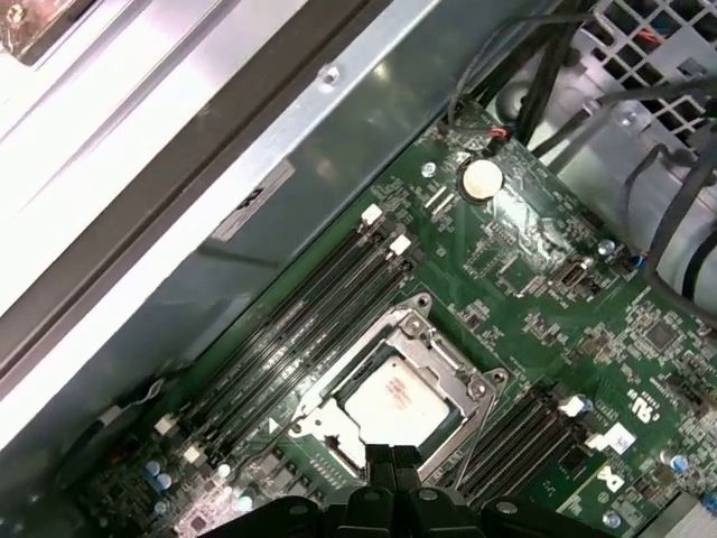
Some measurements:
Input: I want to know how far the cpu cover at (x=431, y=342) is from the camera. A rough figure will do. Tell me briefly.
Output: 23 centimeters or so.
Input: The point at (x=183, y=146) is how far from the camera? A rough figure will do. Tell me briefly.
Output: Roughly 9 centimeters from the viewpoint.
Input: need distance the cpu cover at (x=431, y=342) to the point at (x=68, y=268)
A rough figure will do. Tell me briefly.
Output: My estimate is 17 centimeters.
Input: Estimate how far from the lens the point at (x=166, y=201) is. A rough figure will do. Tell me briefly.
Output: Close to 9 centimeters.
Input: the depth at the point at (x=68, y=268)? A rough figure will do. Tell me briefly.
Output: It's about 9 centimeters away.
